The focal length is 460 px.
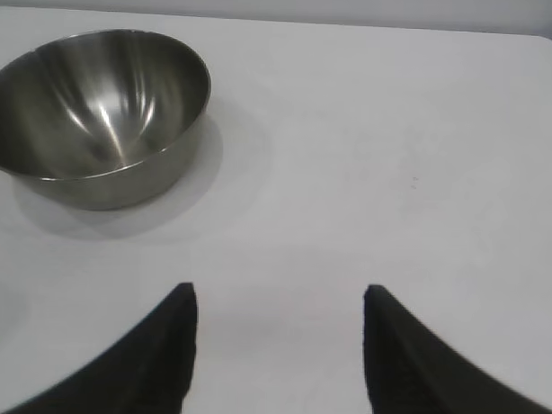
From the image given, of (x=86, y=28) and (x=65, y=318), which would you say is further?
(x=86, y=28)

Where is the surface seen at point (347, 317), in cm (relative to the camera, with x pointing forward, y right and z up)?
(35.6, 5.5, -8.4)

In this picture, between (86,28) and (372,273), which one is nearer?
(372,273)

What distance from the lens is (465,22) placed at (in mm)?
662

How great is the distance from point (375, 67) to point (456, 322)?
0.344 meters

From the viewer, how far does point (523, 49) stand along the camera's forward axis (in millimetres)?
585

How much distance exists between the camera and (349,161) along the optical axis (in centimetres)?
46.4

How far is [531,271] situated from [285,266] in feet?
0.656

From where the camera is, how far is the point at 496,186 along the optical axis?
0.436m

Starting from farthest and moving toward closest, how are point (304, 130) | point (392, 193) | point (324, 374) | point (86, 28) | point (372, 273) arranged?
point (86, 28) > point (304, 130) > point (392, 193) > point (372, 273) > point (324, 374)

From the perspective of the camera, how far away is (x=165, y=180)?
41.5 cm

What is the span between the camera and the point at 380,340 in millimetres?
105

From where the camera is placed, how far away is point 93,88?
495mm

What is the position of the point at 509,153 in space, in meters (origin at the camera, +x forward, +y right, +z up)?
(0.464, 0.235, 0.054)

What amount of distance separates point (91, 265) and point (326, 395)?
0.220 m

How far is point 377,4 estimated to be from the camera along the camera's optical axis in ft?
2.199

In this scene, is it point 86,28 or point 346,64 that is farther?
point 86,28

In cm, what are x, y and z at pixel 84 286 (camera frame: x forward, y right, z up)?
(38.2, -15.6, -6.5)

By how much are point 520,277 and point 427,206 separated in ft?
0.312

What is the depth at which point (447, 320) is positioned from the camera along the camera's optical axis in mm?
351

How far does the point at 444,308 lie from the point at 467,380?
0.299 meters

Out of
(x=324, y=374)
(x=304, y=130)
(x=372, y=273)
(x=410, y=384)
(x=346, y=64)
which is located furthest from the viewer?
(x=346, y=64)

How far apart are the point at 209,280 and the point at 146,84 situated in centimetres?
24.2
